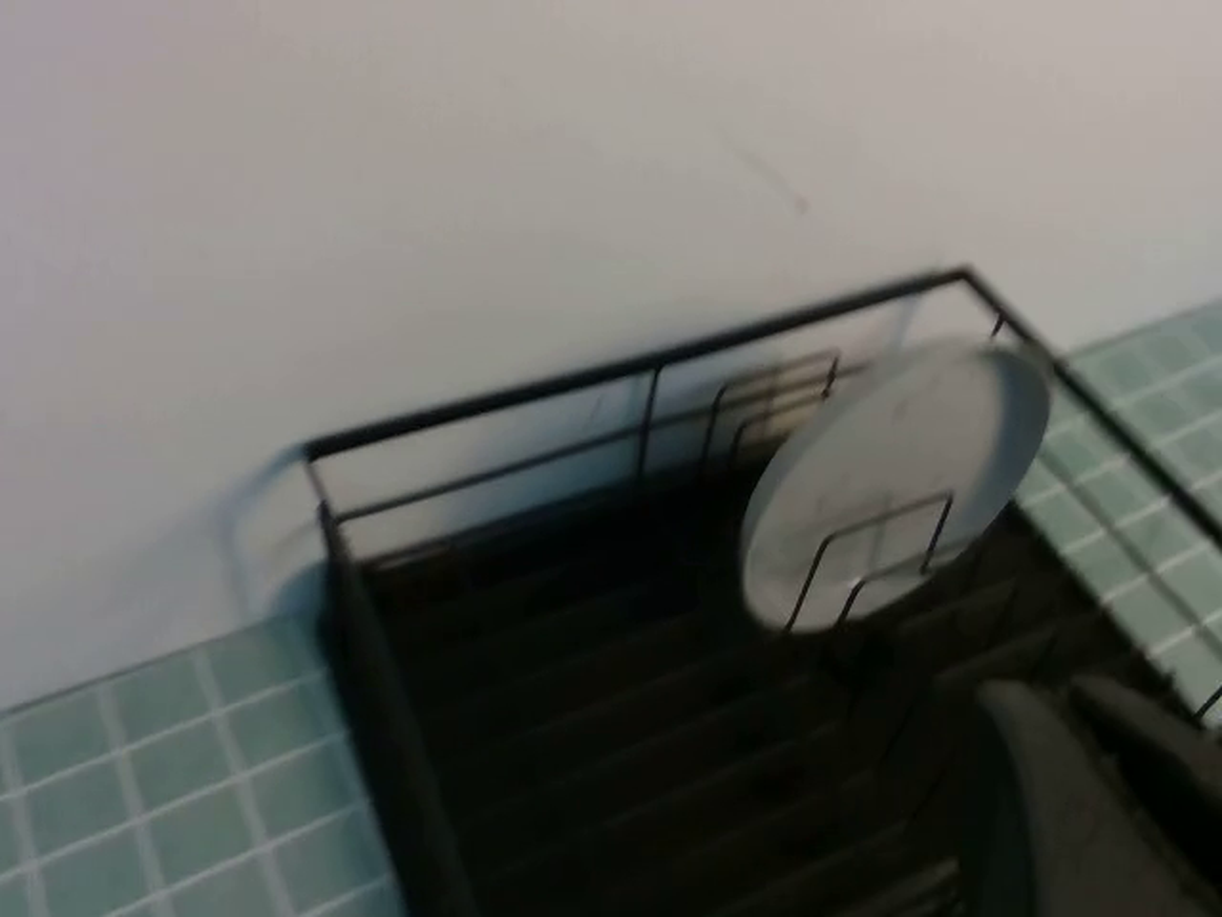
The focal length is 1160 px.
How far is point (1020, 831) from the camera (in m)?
0.094
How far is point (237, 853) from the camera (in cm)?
57.3
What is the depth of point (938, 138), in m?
0.614
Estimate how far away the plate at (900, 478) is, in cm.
57.4
